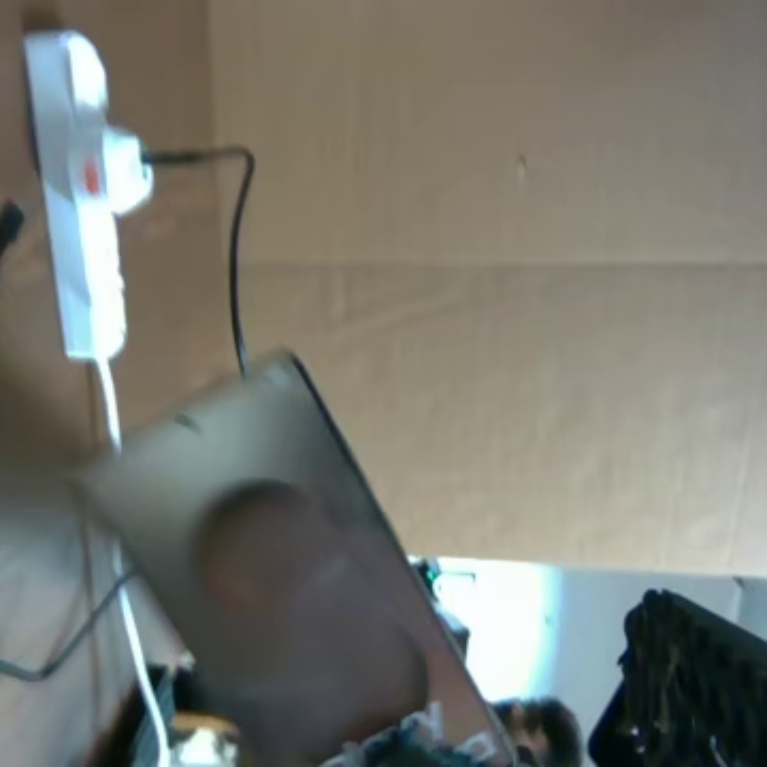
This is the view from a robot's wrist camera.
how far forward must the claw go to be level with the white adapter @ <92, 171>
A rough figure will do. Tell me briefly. Close to 15 inches.
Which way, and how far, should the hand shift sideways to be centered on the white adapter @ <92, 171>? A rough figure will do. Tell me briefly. 5 inches to the left or so.
